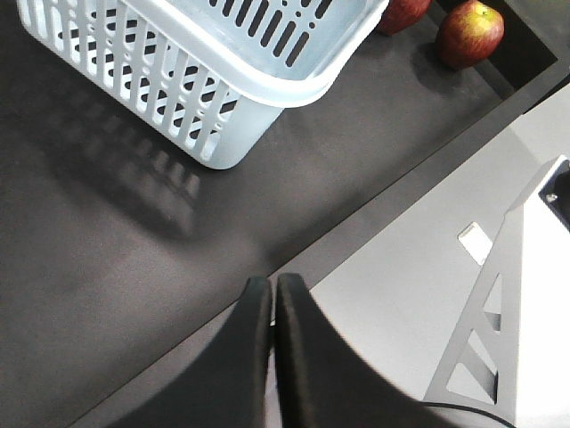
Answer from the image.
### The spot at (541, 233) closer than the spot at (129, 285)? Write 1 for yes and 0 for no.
0

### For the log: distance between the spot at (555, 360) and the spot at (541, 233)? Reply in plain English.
Approximately 11.8cm.

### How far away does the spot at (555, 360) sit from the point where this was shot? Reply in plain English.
Roughly 40.9cm.

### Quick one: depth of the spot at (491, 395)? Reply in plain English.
Roughly 43.6cm.

